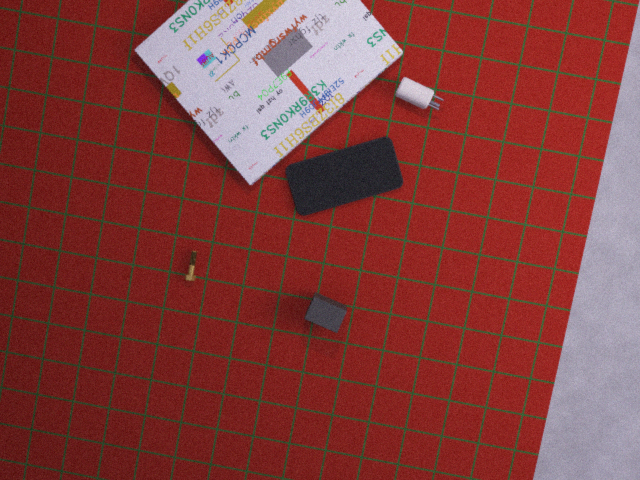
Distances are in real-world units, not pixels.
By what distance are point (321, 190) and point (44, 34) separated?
16.51 inches

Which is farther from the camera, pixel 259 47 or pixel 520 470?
pixel 520 470

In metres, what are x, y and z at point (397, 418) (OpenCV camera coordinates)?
(0.105, 0.243, 0.877)

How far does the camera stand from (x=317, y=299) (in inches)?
32.52

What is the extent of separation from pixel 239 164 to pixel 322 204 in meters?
0.120

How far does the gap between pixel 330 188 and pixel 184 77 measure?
0.236 metres

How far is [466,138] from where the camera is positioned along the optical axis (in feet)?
2.780

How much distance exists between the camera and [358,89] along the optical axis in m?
0.826

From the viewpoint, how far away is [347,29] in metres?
0.821

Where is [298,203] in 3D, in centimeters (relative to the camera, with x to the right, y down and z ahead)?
(-2.8, -4.8, 85.1)

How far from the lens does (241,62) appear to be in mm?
827

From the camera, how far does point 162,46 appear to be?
32.59 inches

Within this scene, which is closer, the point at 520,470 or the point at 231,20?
the point at 231,20

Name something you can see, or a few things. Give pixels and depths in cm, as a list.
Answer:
- block (326, 312): 82.7 cm
- charger (416, 94): 81.5 cm

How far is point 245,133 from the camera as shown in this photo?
0.833 m

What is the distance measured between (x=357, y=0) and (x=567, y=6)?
27.2 cm

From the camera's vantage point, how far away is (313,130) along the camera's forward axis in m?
0.837
